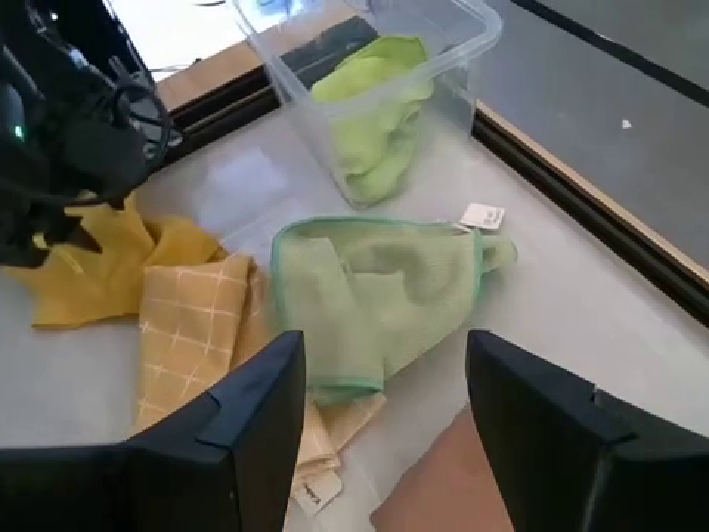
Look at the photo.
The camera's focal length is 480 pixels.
i need the depth for the point at (627, 163) -> Approximately 1.605 metres
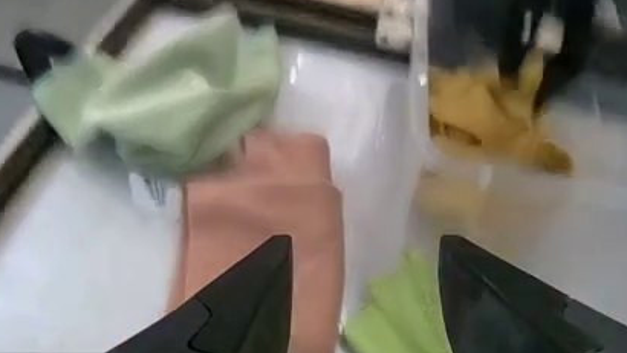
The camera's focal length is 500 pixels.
i need the depth for the point at (421, 57) -> Approximately 0.407 metres
